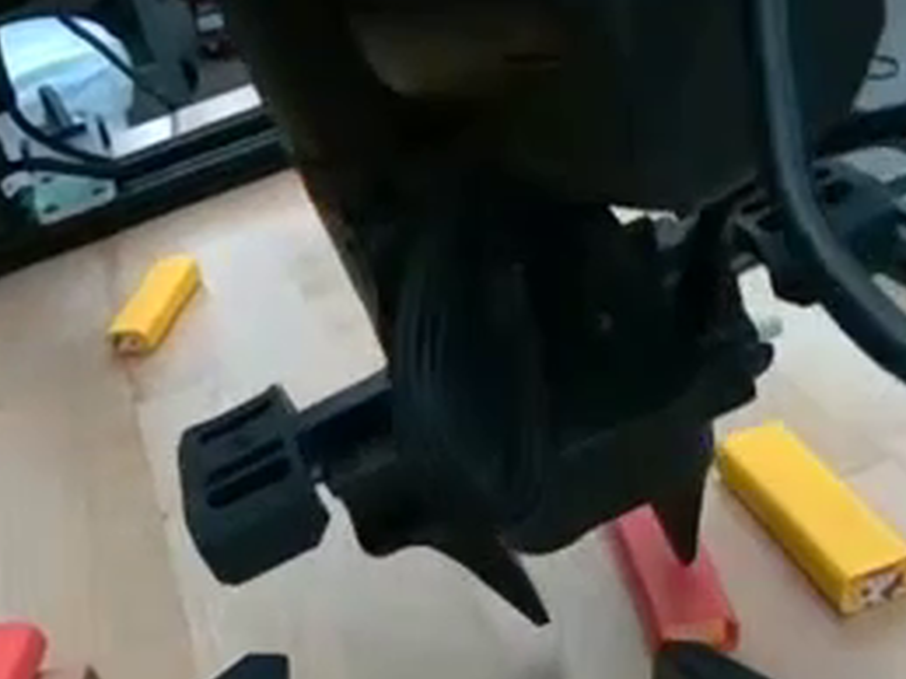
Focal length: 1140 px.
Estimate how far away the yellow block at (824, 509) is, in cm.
33.5
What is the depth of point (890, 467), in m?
0.360
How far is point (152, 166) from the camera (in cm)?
70.4
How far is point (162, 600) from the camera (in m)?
0.406
